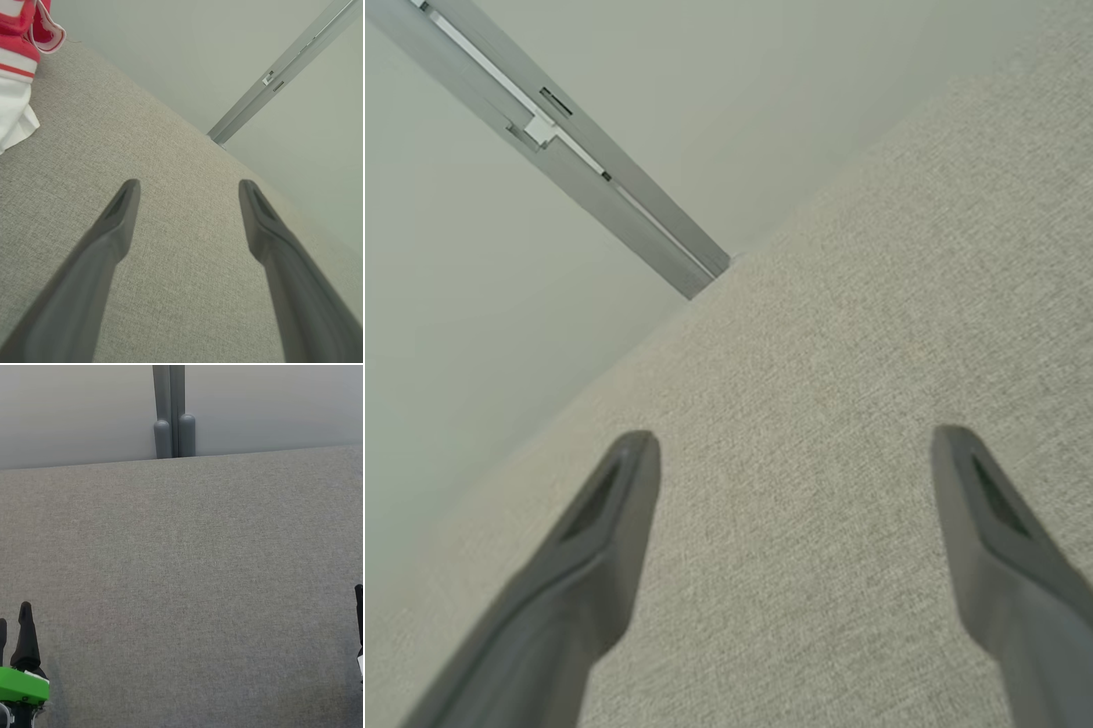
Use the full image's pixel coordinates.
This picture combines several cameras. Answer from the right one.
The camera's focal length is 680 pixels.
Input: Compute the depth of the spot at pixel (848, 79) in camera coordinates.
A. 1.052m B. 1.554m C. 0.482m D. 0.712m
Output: D. 0.712m
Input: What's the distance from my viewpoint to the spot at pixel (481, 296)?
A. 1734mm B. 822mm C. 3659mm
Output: B. 822mm
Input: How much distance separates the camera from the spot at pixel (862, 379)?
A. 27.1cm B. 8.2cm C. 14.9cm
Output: A. 27.1cm
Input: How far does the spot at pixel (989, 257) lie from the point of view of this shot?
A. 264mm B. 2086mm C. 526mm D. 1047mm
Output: A. 264mm
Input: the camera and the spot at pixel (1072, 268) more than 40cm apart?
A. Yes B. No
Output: B. No
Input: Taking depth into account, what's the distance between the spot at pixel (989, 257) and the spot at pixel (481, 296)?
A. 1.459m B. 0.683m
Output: B. 0.683m
